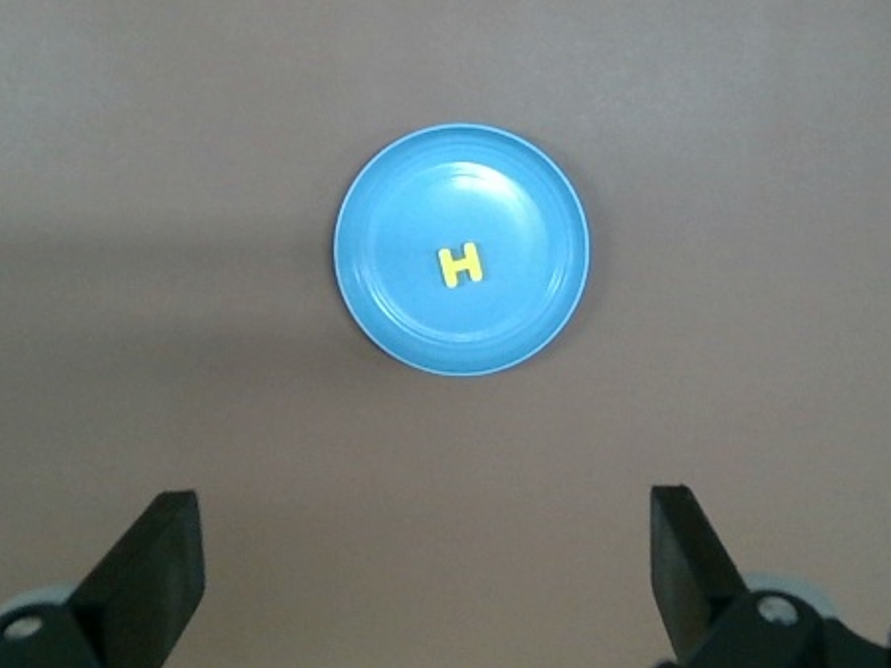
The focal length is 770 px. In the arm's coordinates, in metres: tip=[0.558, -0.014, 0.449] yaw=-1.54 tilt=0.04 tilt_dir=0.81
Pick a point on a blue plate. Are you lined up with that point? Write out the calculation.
Blue plate: pixel (463, 228)
Going straight down, the gripper lands at: (475, 246)
Error right in the image ≈ -0.010 m
Error up in the image ≈ 0.015 m
Image right, in the arm's axes = (cos(yaw), sin(yaw)) = (cos(-1.54), sin(-1.54)) = (0.031, -1.000)
Image up, in the arm's axes = (-sin(yaw), cos(yaw)) = (1.000, 0.031)
Move = error right × image right + error up × image up = -0.010 × (0.031, -1.000) + 0.015 × (1.000, 0.031) = (0.015, 0.010) m
Goal = tip + move = (0.558, -0.014) + (0.015, 0.010) = (0.573, -0.004) m
Distance to move = √(0.015² + 0.010²) = 0.018 m
Lined up (within 0.02 m)? 0.018 < 0.02, so yes
